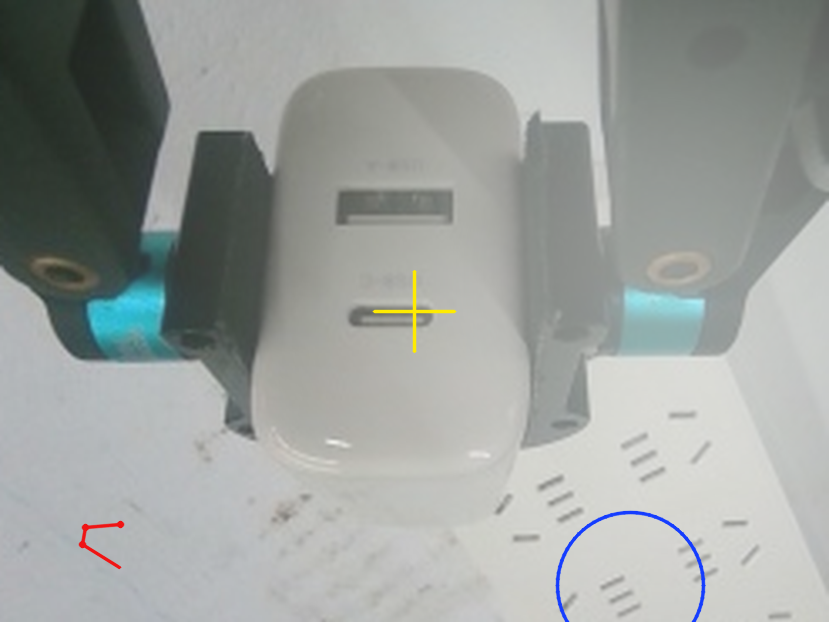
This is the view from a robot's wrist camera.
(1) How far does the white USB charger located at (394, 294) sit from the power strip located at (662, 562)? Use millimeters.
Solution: 155 mm.
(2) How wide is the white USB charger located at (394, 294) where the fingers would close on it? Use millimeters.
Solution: 32 mm.
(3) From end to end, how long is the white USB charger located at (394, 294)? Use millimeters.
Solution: 62 mm.
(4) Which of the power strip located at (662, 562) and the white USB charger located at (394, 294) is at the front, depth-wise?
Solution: The white USB charger.
